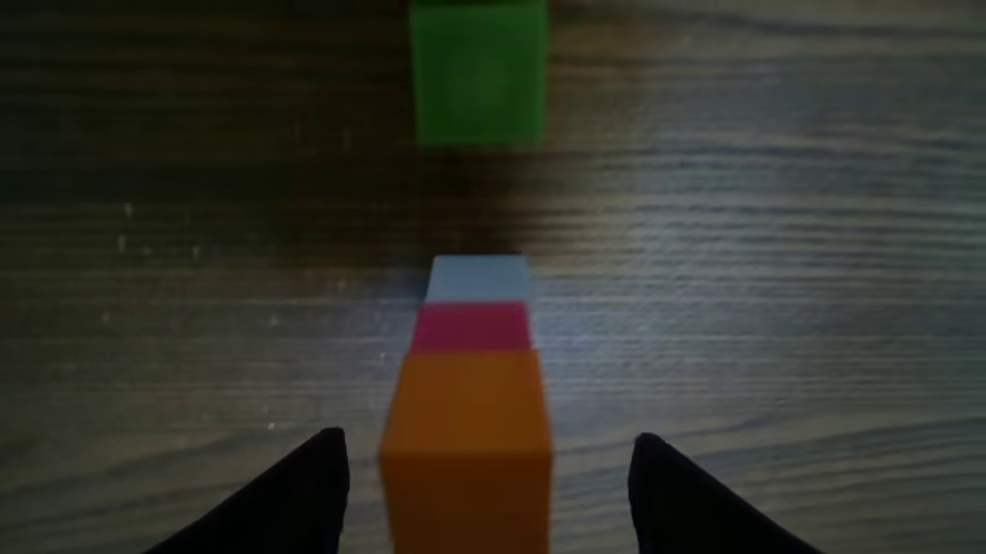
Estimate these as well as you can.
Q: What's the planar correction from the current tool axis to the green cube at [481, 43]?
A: Move 0.3 cm left and 7.3 cm up.
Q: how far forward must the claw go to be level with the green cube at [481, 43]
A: Roughly 3.5 cm ahead of the tips.
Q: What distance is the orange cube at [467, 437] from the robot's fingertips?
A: About 2.3 cm from the orange cube at [467, 437].
